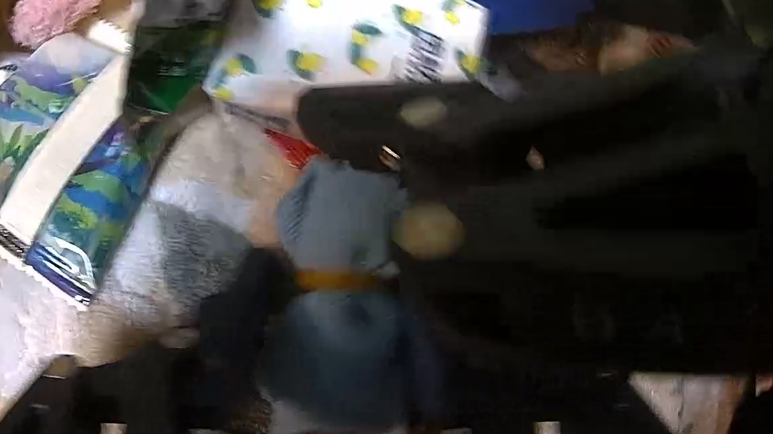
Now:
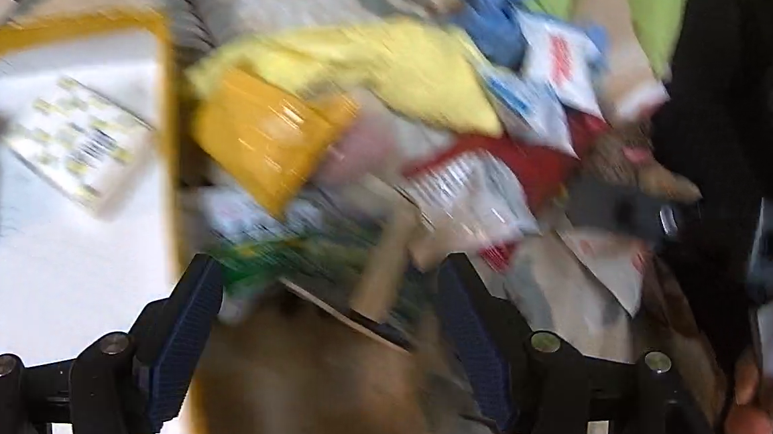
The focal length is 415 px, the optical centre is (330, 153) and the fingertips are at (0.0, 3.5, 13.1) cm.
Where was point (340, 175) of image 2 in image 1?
[33, 19]
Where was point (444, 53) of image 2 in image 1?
out of view
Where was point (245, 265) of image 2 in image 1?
out of view
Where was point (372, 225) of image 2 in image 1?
[63, 88]
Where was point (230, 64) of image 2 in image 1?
out of view
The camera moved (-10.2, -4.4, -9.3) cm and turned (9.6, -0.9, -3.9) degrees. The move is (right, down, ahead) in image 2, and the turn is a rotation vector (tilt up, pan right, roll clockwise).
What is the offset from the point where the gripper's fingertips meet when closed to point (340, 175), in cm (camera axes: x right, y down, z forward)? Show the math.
Match in image 1: (33, 19)
Lens distortion: too large to triangulate
Depth ≈ 21.0 cm
Right of the camera = (x − centre x) × depth / focal length = (340 − 330) × 21.0 / 415 = 0.5 cm
Down from the camera = (y − centre y) × depth / focal length = (175 − 153) × 21.0 / 415 = 1.1 cm
Offset = (right, down, depth) − fingertips = (0.5, 1.1, 21.0) − (0.0, 3.5, 13.1) = (0.5, -2.4, 7.9) cm
Between the fingers? no
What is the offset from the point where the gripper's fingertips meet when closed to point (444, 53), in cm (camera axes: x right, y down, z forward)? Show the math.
Match in image 1: out of view, so can't triangulate
Depth ≈ 23.4 cm
Right of the camera ≈ 6.8 cm
Down from the camera ≈ -6.0 cm
Offset = (right, down, depth) − fingertips = (6.8, -6.0, 23.4) − (0.0, 3.5, 13.1) = (6.8, -9.5, 10.3) cm
Between the fingers? no
